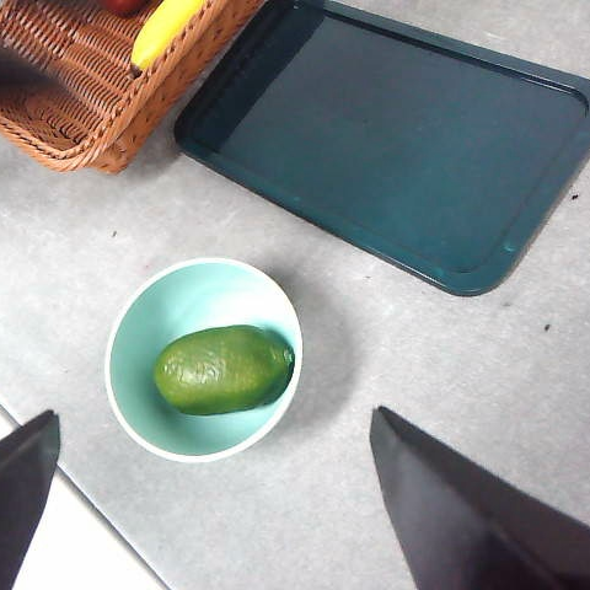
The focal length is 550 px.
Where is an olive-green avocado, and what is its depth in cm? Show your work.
Pixel: (220, 366)
Opposite edges: (154, 379), (294, 361)
Apparent size = sqrt((294 - 154)^2 + (379 - 361)^2) = 141 px
Actual size: about 8.4 cm
Distance = focal length * actual size / apparent size = 550 * 8.4 / 141 = 32.8 cm
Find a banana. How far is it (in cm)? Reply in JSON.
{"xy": [166, 25], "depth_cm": 41.9}
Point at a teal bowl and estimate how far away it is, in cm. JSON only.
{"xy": [129, 396], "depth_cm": 33.1}
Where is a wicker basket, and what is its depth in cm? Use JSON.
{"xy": [96, 86], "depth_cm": 48.7}
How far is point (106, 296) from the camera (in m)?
0.418
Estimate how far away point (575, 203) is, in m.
0.331
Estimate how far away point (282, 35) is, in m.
0.444
